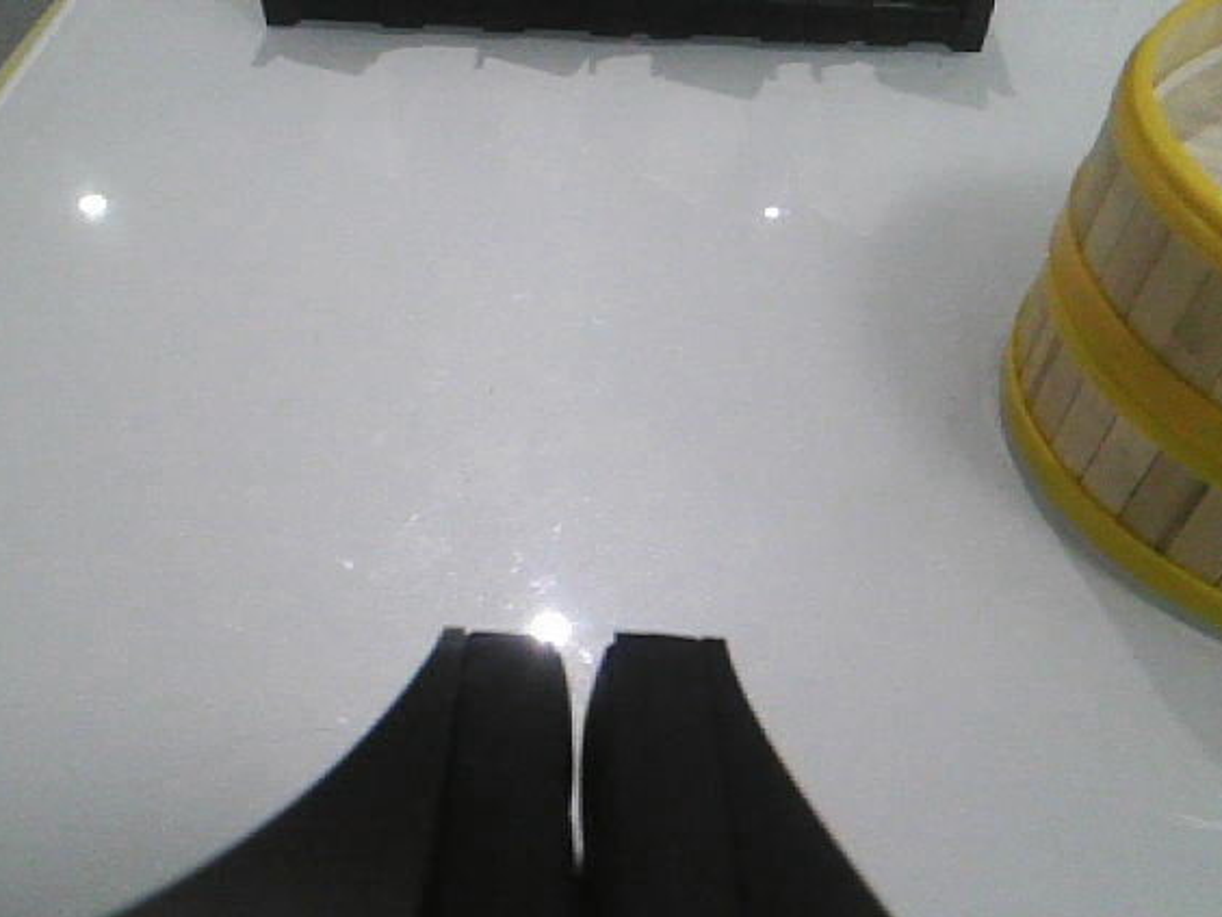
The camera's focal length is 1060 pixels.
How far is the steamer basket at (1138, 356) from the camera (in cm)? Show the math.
True size ≈ 17.5 cm
Edges: (1137, 46), (1137, 577)
Size in the image = 577 - 46 = 531 px
Depth = focal length × true size / size in the image = 1060 × 17.5 / 531 = 34.9 cm
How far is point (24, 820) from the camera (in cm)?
31.0
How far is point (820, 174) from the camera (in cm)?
51.8
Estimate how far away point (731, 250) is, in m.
0.481
